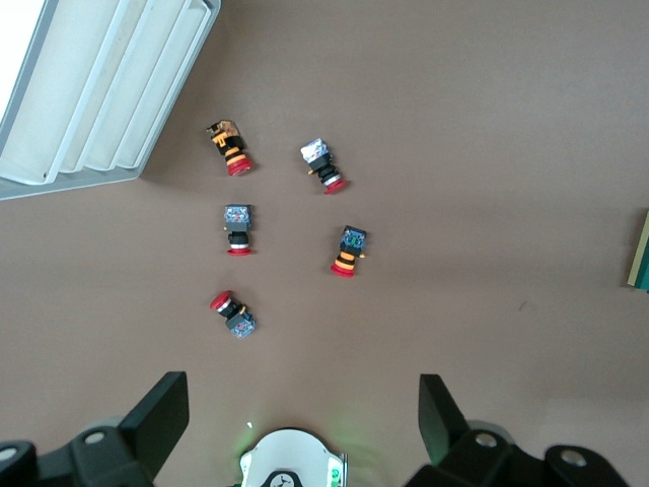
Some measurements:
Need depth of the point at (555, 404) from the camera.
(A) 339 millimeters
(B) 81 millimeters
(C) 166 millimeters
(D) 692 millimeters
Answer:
D
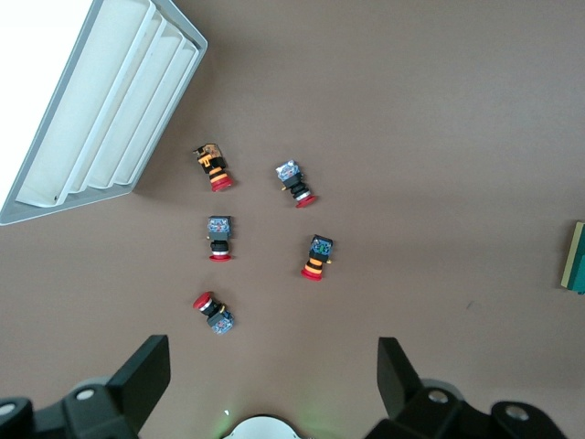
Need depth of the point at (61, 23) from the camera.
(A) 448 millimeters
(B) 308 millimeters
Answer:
B
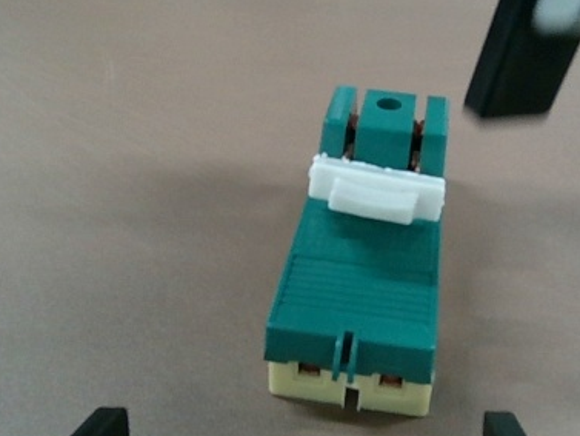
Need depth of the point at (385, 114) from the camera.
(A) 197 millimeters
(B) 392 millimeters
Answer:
A
